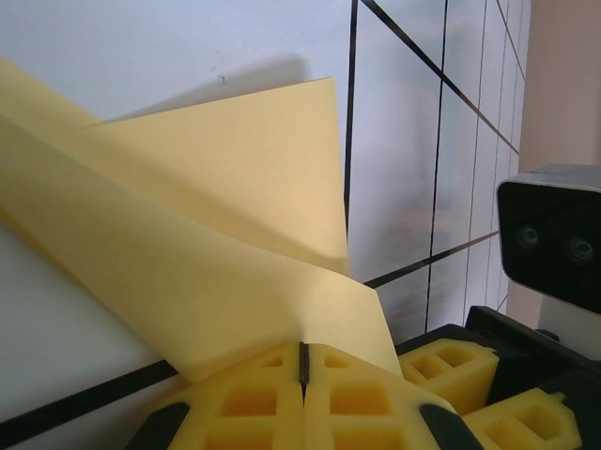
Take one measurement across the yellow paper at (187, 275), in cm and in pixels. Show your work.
Actual span ≈ 2.4 cm
Opposite edges: (154, 346), (209, 229)
Span in pixels = √((209 − 154)² + (346 − 229)²) = 129 px
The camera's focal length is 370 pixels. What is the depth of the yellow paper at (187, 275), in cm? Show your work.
Distance = focal length × actual span ÷ span in pixels = 370 × 2.4 ÷ 129 = 6.9 cm
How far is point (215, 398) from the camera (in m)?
0.067
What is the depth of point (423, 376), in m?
0.128
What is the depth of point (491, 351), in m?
0.134
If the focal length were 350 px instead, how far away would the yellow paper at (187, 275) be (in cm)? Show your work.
Distance = focal length × actual span ÷ span in pixels = 350 × 2.4 ÷ 129 = 6.5 cm
